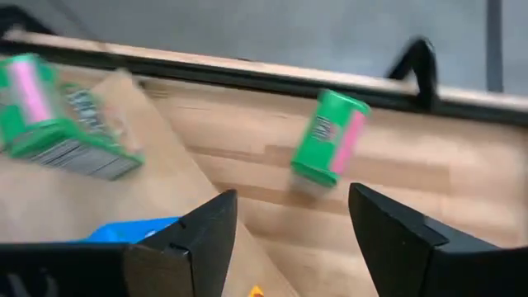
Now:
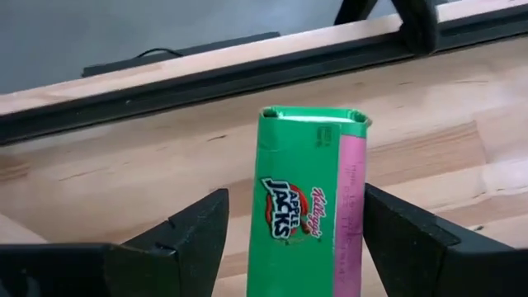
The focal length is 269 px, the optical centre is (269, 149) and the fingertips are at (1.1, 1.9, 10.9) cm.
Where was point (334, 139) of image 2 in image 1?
[351, 109]
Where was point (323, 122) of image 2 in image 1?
[349, 102]
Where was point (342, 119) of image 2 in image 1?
[358, 104]
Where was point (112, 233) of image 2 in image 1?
[199, 147]
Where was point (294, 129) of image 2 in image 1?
[337, 100]
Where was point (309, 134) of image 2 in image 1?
[342, 104]
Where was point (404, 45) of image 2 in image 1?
[414, 103]
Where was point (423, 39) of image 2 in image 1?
[425, 101]
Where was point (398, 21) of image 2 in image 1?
[417, 88]
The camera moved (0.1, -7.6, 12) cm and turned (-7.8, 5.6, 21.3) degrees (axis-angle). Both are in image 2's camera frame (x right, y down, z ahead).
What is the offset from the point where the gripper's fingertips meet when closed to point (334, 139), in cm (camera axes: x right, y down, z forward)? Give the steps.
Match in image 1: (351, 109)
Lens distortion: small
With the camera's turn undone = (351, 109) rotated by (7.8, -5.6, -21.3) degrees = (299, 50)
Parallax in y = 50 - 139 = -89 px
Pixels from centre = 50 - 149 = -99 px
Depth = (focal length · move down - pixels from centre · move ahead) / parallax = (269 · (-7.6) - (-99) · 12) / (-89) = (-2044.4 - (-1188)) / (-89) = -856.4 / (-89) = 9.6 cm
Right of the camera = (x - centre x) · depth / focal length = (334 - 269) · 9.6 / 269 = 2.3 cm
Down from the camera = (y - centre y) · depth / focal length = (139 - 149) · 9.6 / 269 = -0.4 cm
From the fingertips = (right, down, depth) - fingertips = (2.3, -0.4, 9.6) - (1.1, 1.9, 10.9) = (1.2, -2.3, -1.3) cm
Between the fingers? no
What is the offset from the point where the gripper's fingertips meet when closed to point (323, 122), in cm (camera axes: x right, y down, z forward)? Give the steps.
Match in image 1: (349, 102)
Lens distortion: small
With the camera's turn undone = (349, 102) rotated by (7.8, -5.6, -21.3) degrees = (295, 43)
Parallax in y = 43 - 122 = -79 px
Pixels from centre = 43 - 149 = -106 px
Depth = (focal length · move down - pixels from centre · move ahead) / parallax = (269 · (-7.6) - (-106) · 12) / (-79) = (-2044.4 - (-1272)) / (-79) = -772.4 / (-79) = 9.8 cm
Right of the camera = (x - centre x) · depth / focal length = (323 - 269) · 9.8 / 269 = 2.0 cm
Down from the camera = (y - centre y) · depth / focal length = (122 - 149) · 9.8 / 269 = -1.0 cm
From the fingertips = (right, down, depth) - fingertips = (2.0, -1.0, 9.8) - (1.1, 1.9, 10.9) = (0.9, -2.9, -1.1) cm
Between the fingers? no
